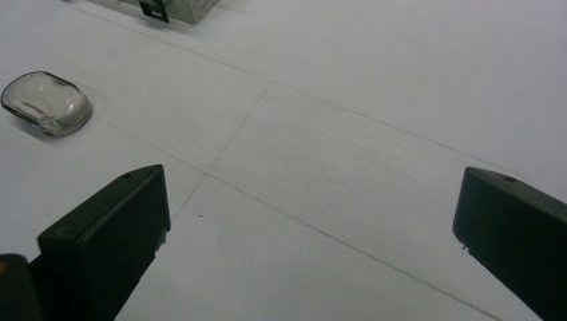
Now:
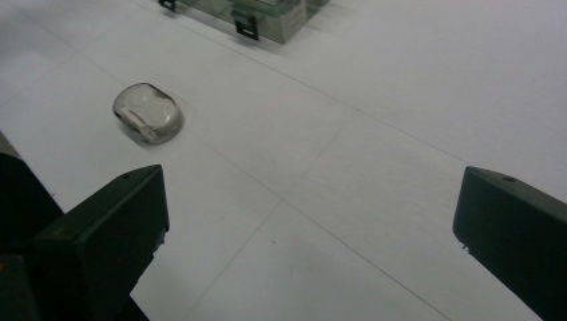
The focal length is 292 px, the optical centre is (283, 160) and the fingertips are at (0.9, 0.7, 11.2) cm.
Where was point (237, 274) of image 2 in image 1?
[165, 253]
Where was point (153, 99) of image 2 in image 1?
[51, 88]
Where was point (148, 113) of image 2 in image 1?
[46, 103]
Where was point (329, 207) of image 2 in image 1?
[254, 176]
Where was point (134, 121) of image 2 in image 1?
[30, 112]
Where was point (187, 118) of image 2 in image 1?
[96, 105]
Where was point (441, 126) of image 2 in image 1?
[356, 92]
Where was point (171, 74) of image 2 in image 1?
[72, 61]
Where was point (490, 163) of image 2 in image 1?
[416, 127]
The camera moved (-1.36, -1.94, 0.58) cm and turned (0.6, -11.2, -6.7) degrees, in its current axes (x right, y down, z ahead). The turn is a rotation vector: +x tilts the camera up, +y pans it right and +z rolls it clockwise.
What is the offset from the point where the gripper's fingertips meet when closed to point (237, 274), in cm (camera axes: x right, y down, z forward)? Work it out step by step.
Same point in image 1: (165, 253)
Lens distortion: small
Without the rotation = (165, 253) rotated by (-0.6, 11.2, 6.7) degrees = (217, 240)
Disparity in y = 240 − 274 = -34 px
Pixels from centre = 240 − 160 = 80 px
Depth = (focal length × move down − pixels from centre × move ahead) / disparity = (292 × (-1.94) − 80 × 0.58) / (-34) = (-566.48 − 46.4) / (-34) = -612.88 / (-34) = 18.0 cm
Right of the camera = (x − centre x) × depth / focal length = (237 − 283) × 18.0 / 292 = -2.8 cm
Down from the camera = (y − centre y) × depth / focal length = (274 − 160) × 18.0 / 292 = 7.0 cm
Offset = (right, down, depth) − fingertips = (-2.8, 7.0, 18.0) − (0.9, 0.7, 11.2) = (-3.7, 6.3, 6.8) cm
Between the fingers? no
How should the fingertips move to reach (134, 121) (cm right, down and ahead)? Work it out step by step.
Same point in image 1: (30, 112)
Lens distortion: small
Without the rotation = (30, 112) rotated by (-0.6, 11.2, 6.7) degrees = (123, 99)
Disparity in y = 99 − 121 = -22 px
Pixels from centre = 99 − 160 = -61 px
Depth = (focal length × move down − pixels from centre × move ahead) / disparity = (292 × (-1.94) − (-61) × 0.58) / (-22) = (-566.48 − (-35.38)) / (-22) = -531.1 / (-22) = 24.1 cm
Right of the camera = (x − centre x) × depth / focal length = (134 − 283) × 24.1 / 292 = -12.3 cm
Down from the camera = (y − centre y) × depth / focal length = (121 − 160) × 24.1 / 292 = -3.2 cm
Offset = (right, down, depth) − fingertips = (-12.3, -3.2, 24.1) − (0.9, 0.7, 11.2) = (-13.2, -3.9, 12.9) cm
Between the fingers? no
